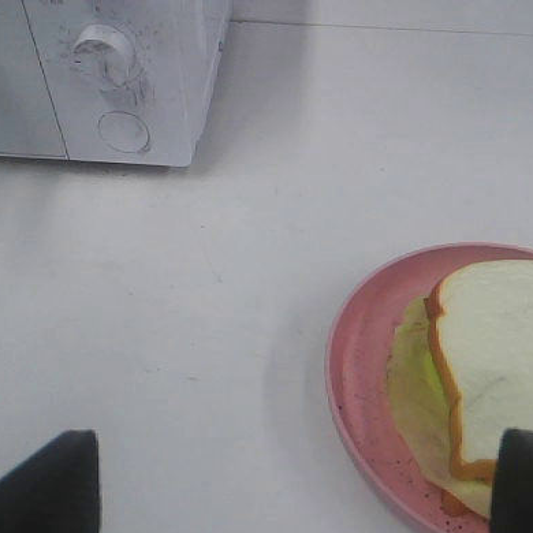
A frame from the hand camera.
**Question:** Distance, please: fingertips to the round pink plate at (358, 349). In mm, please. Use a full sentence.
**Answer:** The straight-line distance between the gripper tips and the round pink plate at (358, 349) is 303 mm.

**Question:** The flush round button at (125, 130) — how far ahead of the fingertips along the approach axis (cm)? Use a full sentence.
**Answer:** In the pointing direction, the distance still to close between the jaws and the flush round button at (125, 130) is 40.6 cm.

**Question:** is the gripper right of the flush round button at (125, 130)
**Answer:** yes

